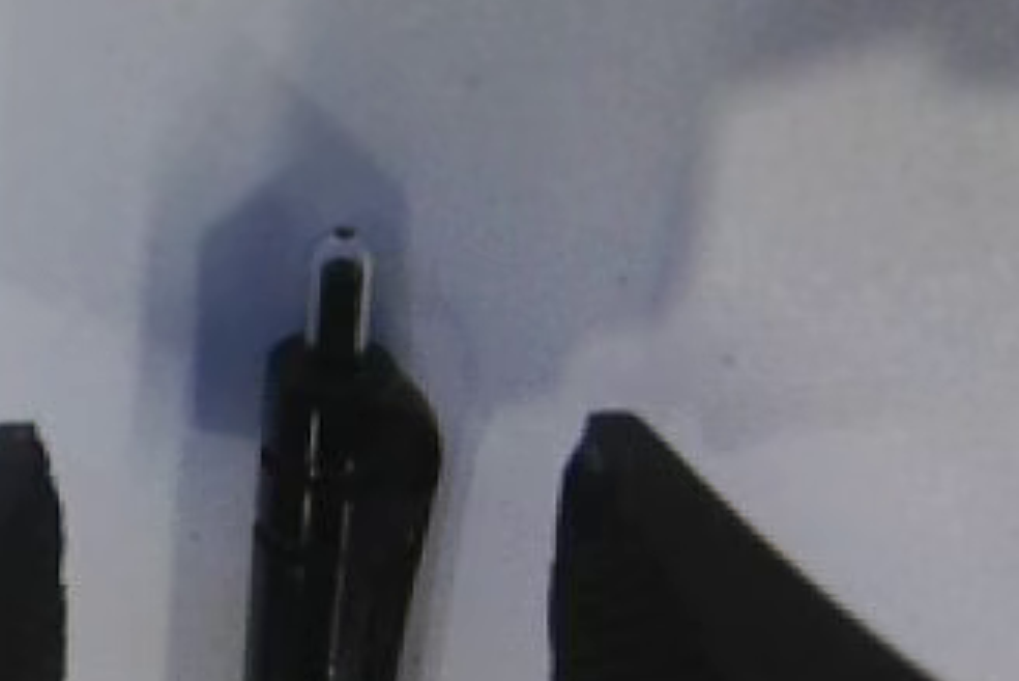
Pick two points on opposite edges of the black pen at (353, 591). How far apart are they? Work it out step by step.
Physical size ≈ 1.5 cm
Edge pixels: (248, 583), (412, 596)
Size in pixels = sqrt((412 - 248)^2 + (596 - 583)^2) = 165 px
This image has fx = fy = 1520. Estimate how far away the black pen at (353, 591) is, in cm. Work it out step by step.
Depth = focal length * physical size / size in pixels = 1520 * 1.5 / 165 = 13.8 cm
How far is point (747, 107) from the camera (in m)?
0.128
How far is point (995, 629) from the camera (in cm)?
14.3
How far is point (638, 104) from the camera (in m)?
0.128
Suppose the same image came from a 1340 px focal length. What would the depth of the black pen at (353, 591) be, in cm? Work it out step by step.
Depth = focal length * physical size / size in pixels = 1340 * 1.5 / 165 = 12.2 cm
